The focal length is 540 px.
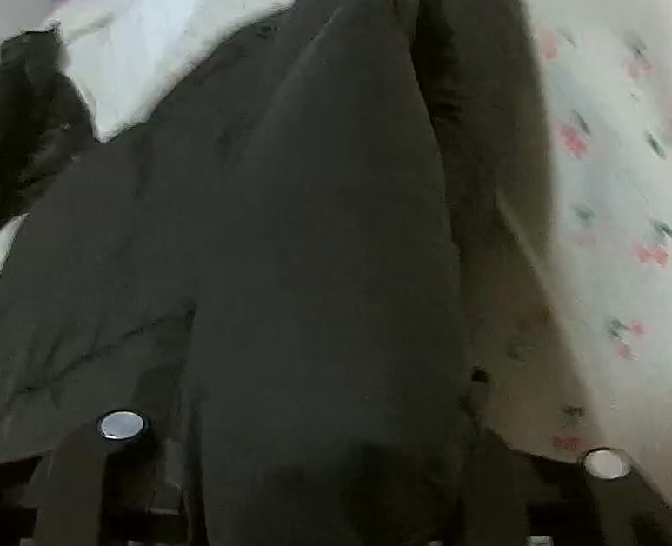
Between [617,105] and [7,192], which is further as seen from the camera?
[7,192]

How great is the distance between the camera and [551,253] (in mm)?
157

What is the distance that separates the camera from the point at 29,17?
109.3 cm

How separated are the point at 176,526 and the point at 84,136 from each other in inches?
34.22

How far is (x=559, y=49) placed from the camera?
171mm

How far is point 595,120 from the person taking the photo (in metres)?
0.153

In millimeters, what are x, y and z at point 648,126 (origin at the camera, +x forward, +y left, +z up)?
(138, -97, 40)

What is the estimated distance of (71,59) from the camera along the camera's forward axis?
33.41 inches

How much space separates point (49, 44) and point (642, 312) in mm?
1027

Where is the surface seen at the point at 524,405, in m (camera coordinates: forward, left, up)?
(0.149, -0.056, -0.041)

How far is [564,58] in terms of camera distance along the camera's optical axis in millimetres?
168

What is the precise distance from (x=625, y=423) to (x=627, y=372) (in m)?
0.014

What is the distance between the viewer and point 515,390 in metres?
0.153

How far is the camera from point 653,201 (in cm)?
13.3

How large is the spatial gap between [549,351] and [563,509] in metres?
0.082

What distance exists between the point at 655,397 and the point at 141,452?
4.73 inches

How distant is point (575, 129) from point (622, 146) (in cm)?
2.0

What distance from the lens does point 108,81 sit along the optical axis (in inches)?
31.85

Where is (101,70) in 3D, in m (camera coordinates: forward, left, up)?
(0.832, 0.417, 0.353)
